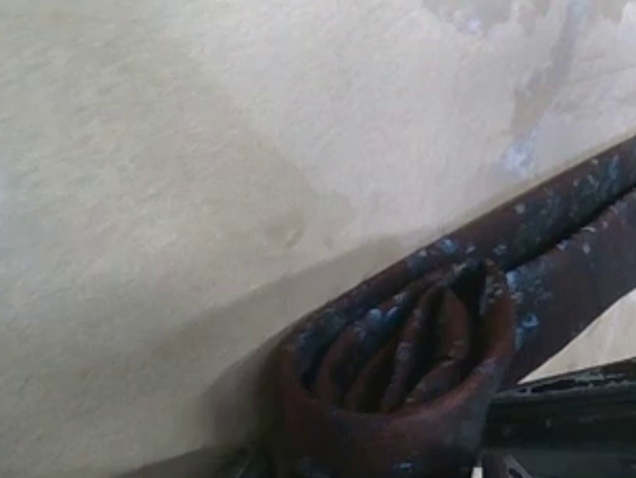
How far are the spot at pixel (474, 90) and the coil at pixel (388, 391) from each other? In millimeters, please. Answer in JSON. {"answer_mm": 78}
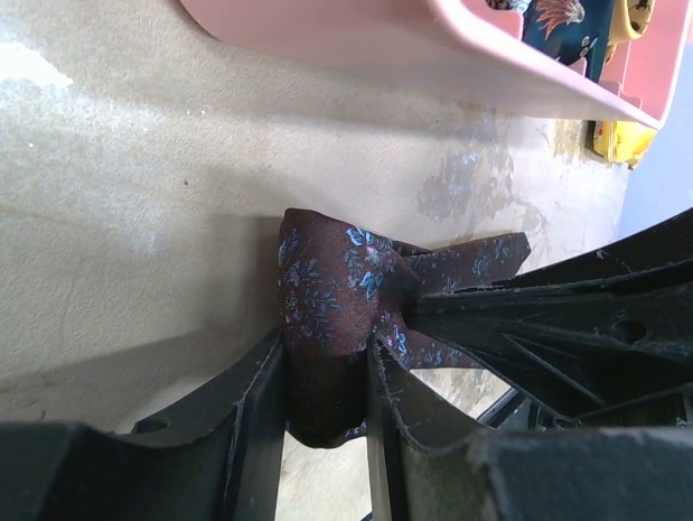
How far are the spot at pixel (628, 242) and the spot at pixel (311, 408) from each other? In millimeters, please. Answer in JSON. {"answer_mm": 120}
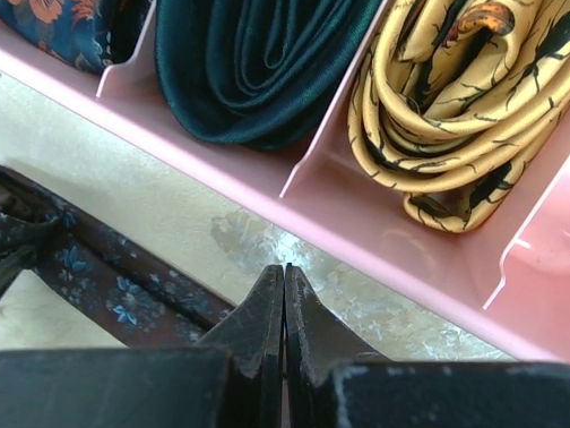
How far are the spot at pixel (14, 185) and the pink tray at pixel (394, 237) from each other? In millimeters, please. Answer in JSON. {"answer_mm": 191}
